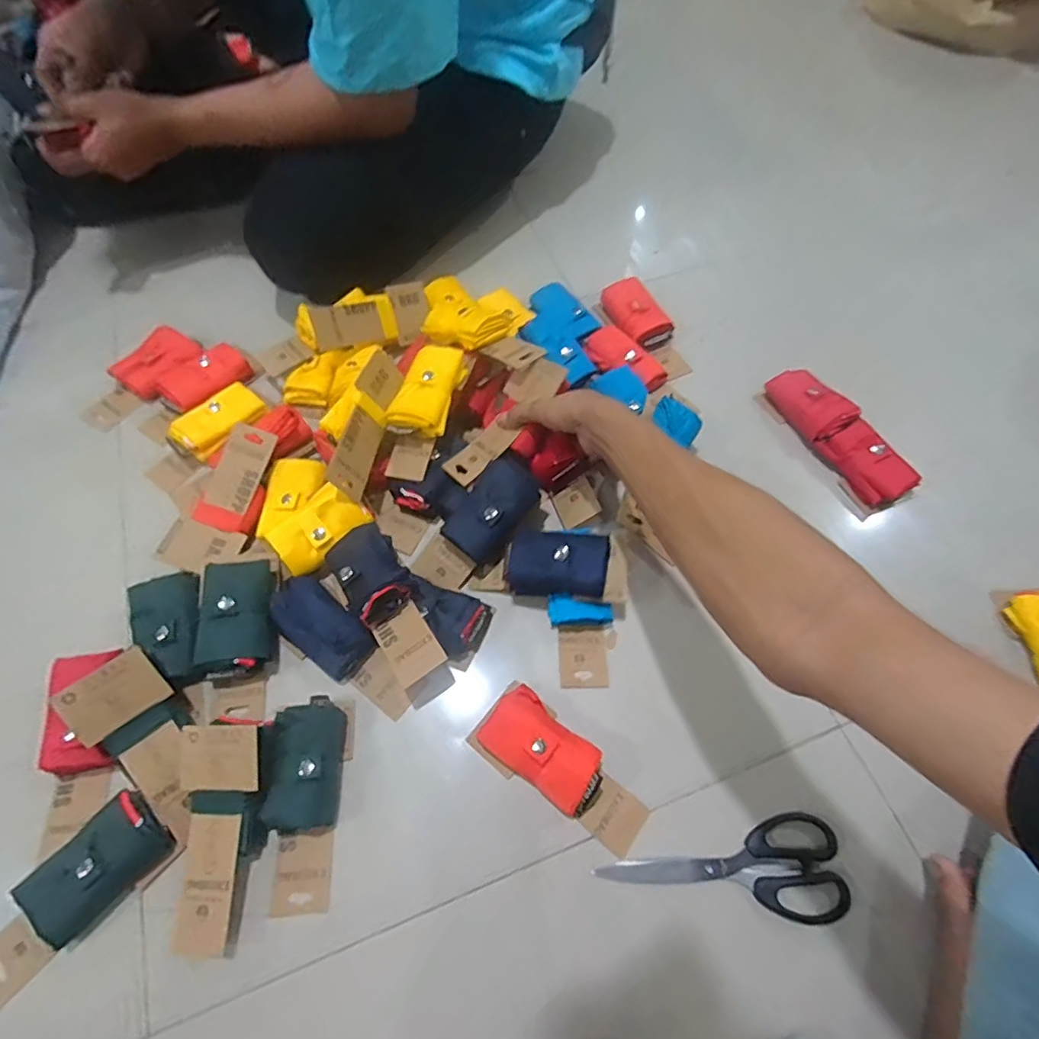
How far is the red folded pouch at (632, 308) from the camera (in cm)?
70.6
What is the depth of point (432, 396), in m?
0.56
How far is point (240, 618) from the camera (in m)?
0.48
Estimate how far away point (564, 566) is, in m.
0.50
